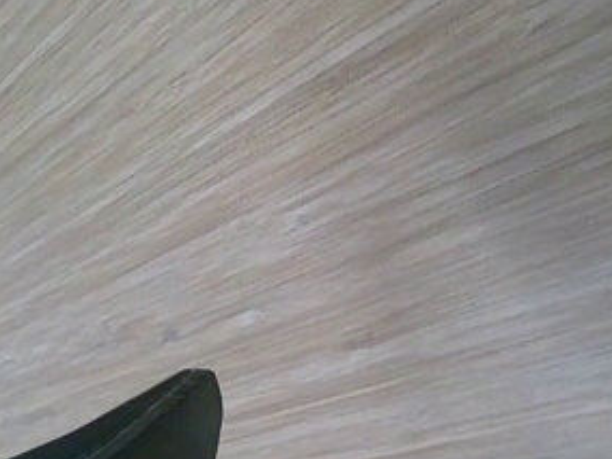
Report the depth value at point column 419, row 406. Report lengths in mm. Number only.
241
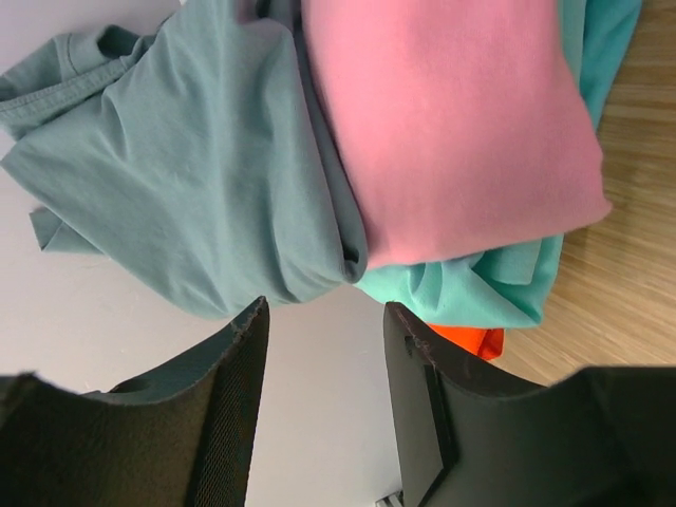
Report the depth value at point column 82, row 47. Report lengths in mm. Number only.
232
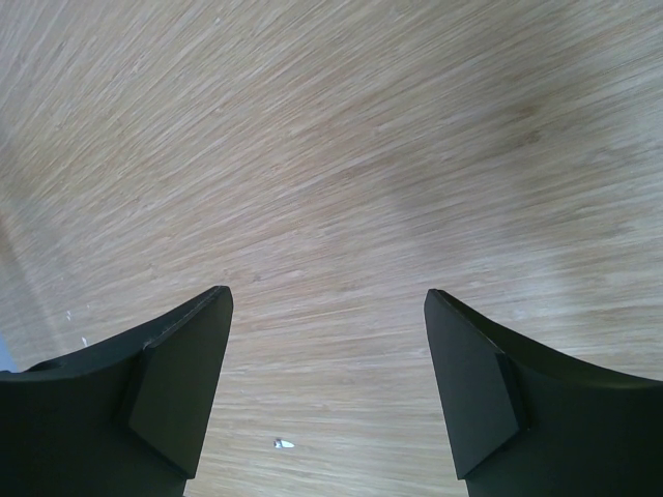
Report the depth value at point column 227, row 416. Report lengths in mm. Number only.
398
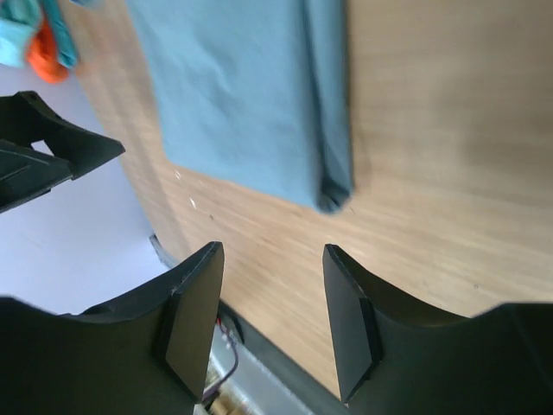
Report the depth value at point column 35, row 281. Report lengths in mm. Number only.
733
